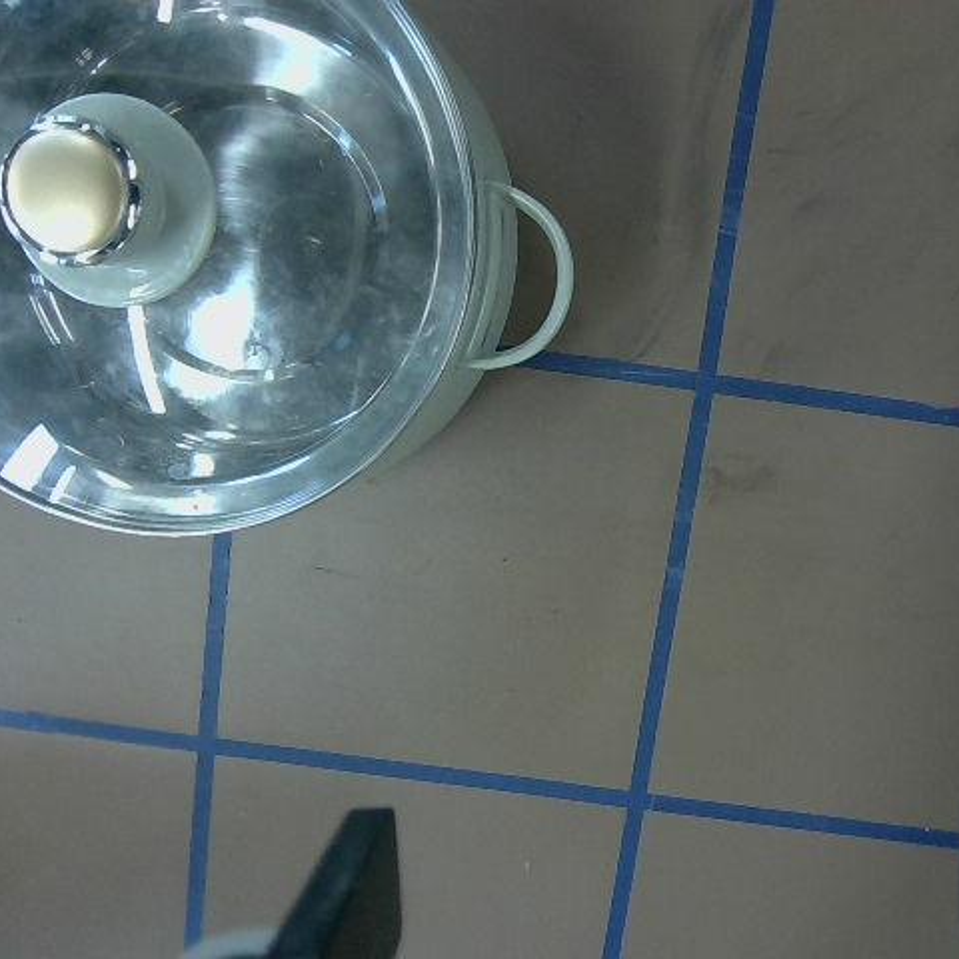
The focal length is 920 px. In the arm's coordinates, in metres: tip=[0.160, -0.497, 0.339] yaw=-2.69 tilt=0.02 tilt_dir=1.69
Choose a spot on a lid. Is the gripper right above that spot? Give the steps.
Lid: pixel (228, 384)
Going straight down, the gripper lands at: (632, 515)
Gap right in the image ≈ -0.170 m
Gap up in the image ≈ 0.075 m
Image right, in the arm's axes = (cos(yaw), sin(yaw)) = (cos(-2.69), sin(-2.69)) = (-0.900, -0.436)
Image up, in the arm's axes = (-sin(yaw), cos(yaw)) = (0.436, -0.900)
Move = gap right * image right + gap up * image up = -0.170 * (-0.900, -0.436) + 0.075 * (0.436, -0.900) = (0.186, 0.007) m
Goal = tip + move = (0.160, -0.497) + (0.186, 0.007) = (0.346, -0.490) m
Length of the move = sqrt(0.186^2 + 0.007^2) = 0.186 m
Lined up (within 0.02 m)? 0.186 >= 0.02, so no
